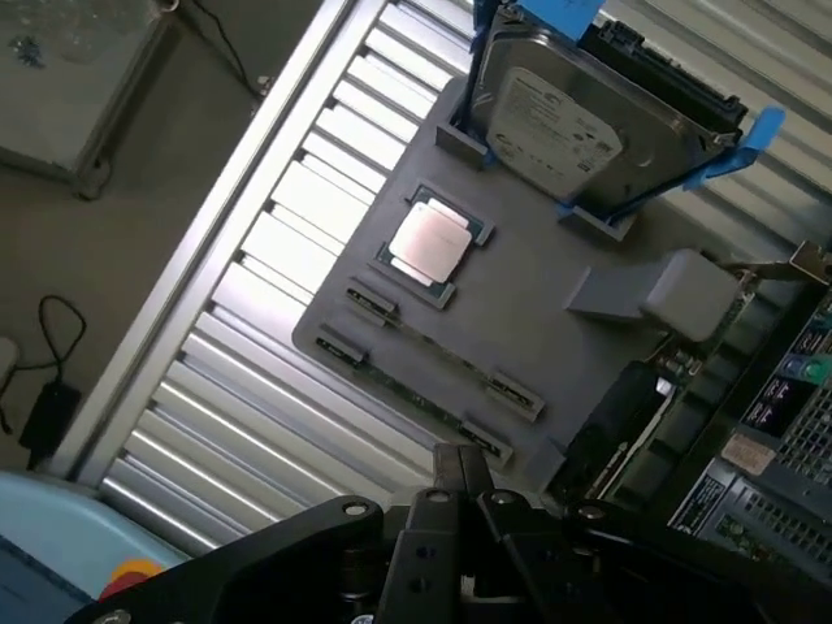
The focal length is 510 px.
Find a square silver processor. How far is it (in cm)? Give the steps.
Location: (432, 239)
Endpoints: (409, 276), (450, 210)
Span in pixels = √((450 − 409)² + (276 − 210)²) = 78 px
True span ≈ 4.9 cm
Distance from the camera = focal length × true span ÷ span in pixels = 510 × 4.9 ÷ 78 = 32.0 cm
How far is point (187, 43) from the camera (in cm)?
115.0
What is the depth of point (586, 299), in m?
0.30
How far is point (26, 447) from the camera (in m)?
1.21
